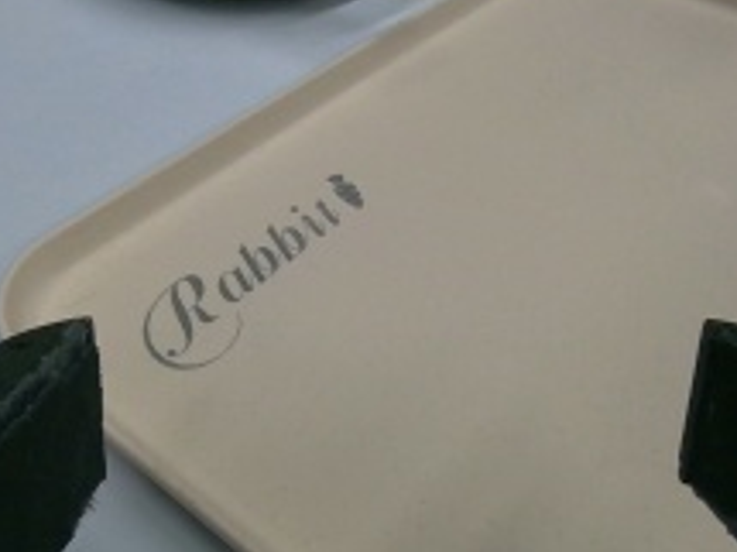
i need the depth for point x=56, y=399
79 mm.

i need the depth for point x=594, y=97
330 mm.

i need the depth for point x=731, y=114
328 mm.

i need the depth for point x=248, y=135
283 mm.

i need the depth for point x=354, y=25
368 mm.

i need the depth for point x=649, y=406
213 mm.

